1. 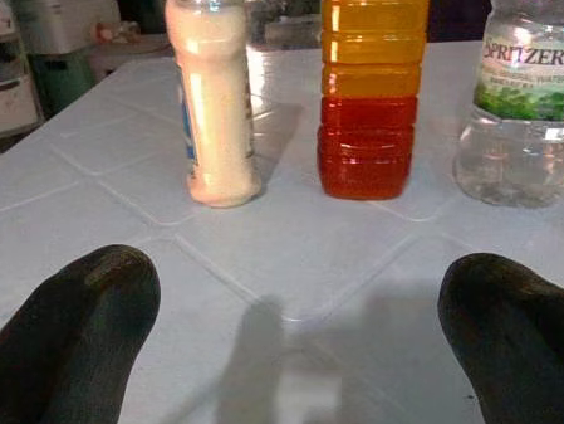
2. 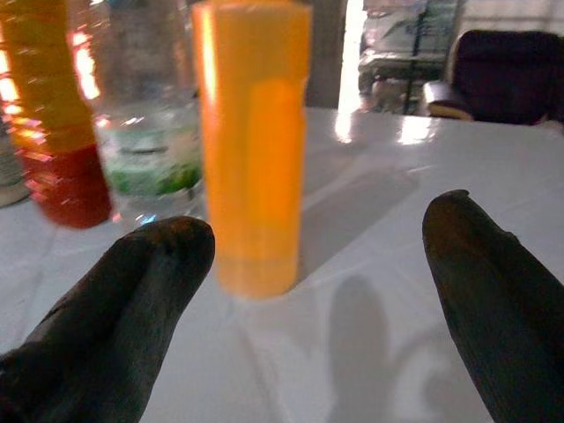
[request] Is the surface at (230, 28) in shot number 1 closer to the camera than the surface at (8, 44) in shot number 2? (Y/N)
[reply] N
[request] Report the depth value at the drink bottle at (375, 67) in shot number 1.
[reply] 27.0cm
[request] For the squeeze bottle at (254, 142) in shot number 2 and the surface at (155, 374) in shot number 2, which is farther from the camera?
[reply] the squeeze bottle at (254, 142) in shot number 2
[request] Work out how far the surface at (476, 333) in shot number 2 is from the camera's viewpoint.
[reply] 7.3cm
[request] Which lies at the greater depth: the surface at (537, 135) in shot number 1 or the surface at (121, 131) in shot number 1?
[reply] the surface at (121, 131) in shot number 1
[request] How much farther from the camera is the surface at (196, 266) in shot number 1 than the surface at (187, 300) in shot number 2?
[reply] 16.0cm
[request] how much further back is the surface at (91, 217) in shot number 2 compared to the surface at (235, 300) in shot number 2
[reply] 6.3cm
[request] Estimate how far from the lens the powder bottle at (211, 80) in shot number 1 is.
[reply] 26.5cm
